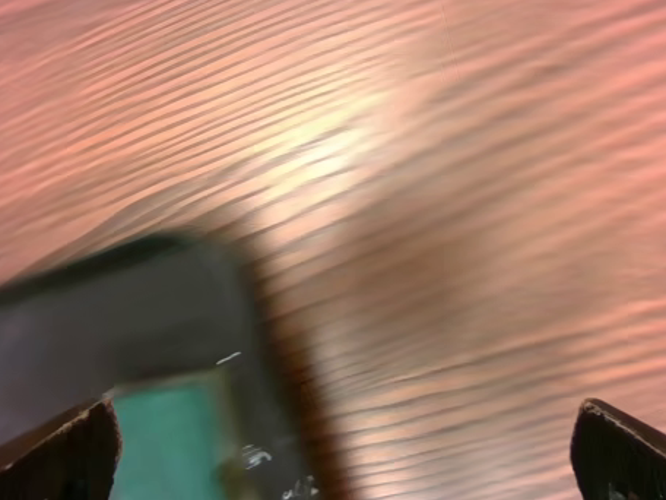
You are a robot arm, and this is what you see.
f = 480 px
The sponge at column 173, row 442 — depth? about 230 mm
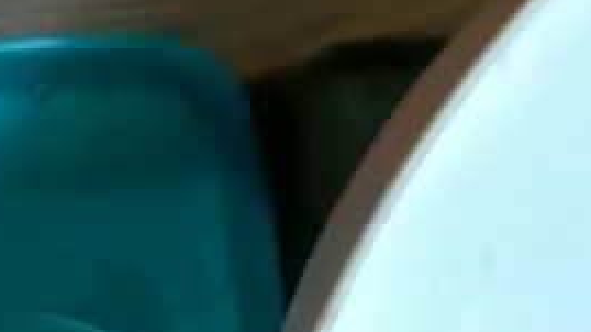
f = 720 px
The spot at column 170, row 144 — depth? about 255 mm
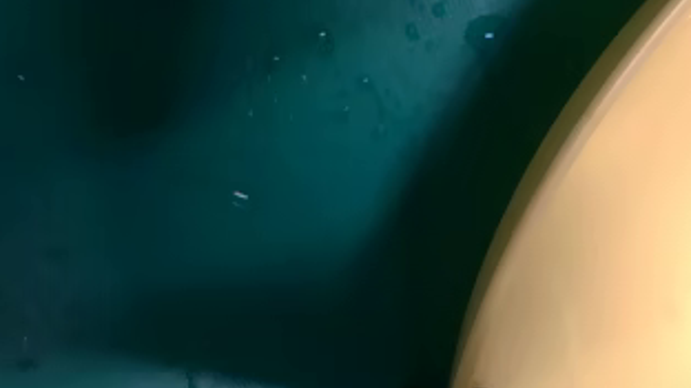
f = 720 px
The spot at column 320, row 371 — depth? about 96 mm
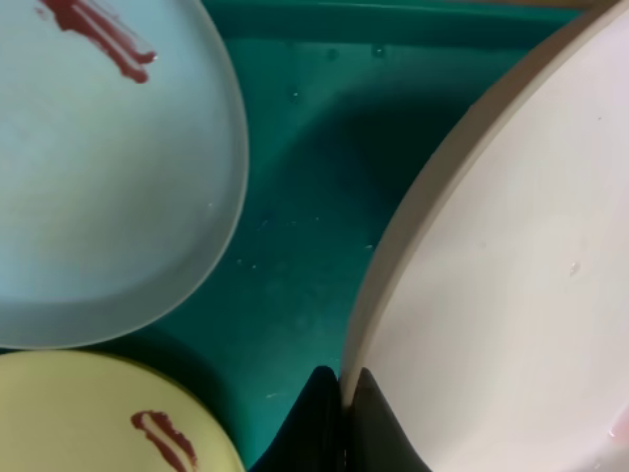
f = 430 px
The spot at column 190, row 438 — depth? about 233 mm
